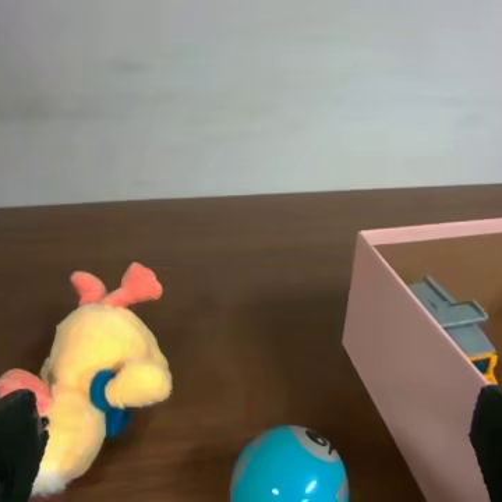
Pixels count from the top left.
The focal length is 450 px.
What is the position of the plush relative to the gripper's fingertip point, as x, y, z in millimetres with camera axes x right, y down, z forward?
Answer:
-93, 40, 169
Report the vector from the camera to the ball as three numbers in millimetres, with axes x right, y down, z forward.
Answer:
13, 98, 207
